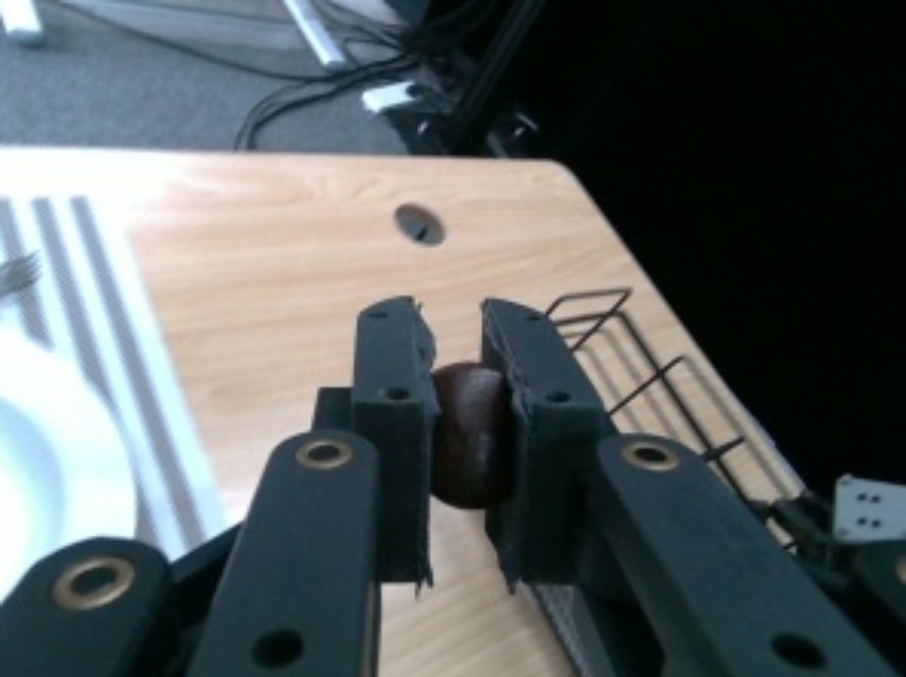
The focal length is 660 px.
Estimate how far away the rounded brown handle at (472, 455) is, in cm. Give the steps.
Actual size ≈ 2.1 cm
Opposite edges: (472, 364), (472, 507)
Size in the image = 507 - 364 = 143 px
Depth = focal length * actual size / size in the image = 660 * 2.1 / 143 = 9.7 cm
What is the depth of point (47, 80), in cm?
138.7
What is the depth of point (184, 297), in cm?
43.2
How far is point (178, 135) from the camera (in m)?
1.460
